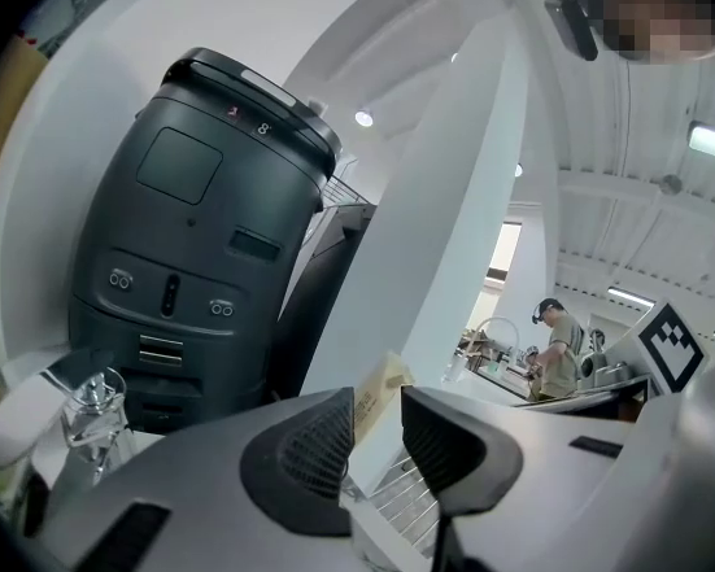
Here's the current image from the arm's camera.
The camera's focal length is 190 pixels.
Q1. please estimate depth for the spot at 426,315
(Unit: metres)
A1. 0.293 metres from the camera.

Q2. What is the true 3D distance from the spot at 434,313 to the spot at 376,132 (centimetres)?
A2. ~616.3 centimetres

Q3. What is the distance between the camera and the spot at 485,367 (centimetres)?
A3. It's roughly 124.4 centimetres from the lens.

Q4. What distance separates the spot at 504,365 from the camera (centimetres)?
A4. About 127.2 centimetres from the camera.

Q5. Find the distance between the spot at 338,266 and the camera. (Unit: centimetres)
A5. It's 72.9 centimetres away.

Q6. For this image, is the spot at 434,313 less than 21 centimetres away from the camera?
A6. No

